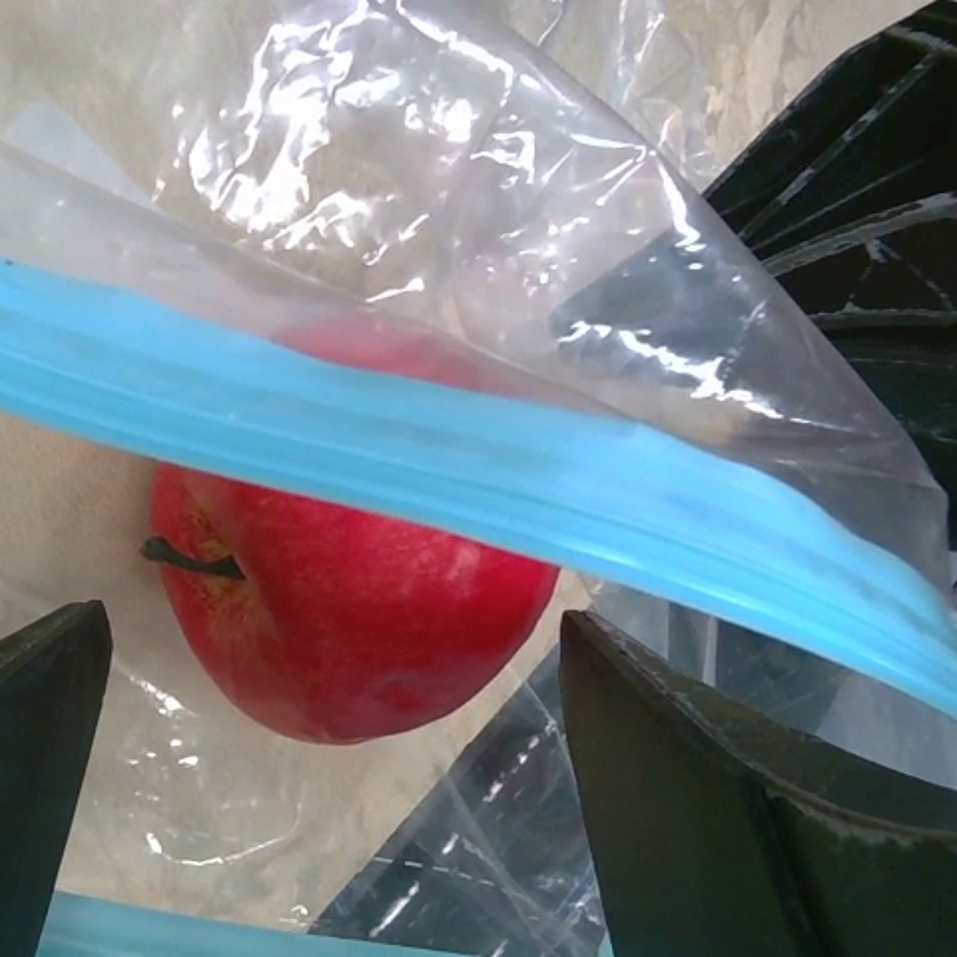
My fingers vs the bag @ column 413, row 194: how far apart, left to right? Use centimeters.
Maybe 1.6 centimeters to the right.
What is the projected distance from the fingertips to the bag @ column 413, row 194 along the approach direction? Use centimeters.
10.4 centimeters.
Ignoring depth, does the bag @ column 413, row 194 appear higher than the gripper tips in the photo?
Yes.
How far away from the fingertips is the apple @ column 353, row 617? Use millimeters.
22 millimeters in a straight line.
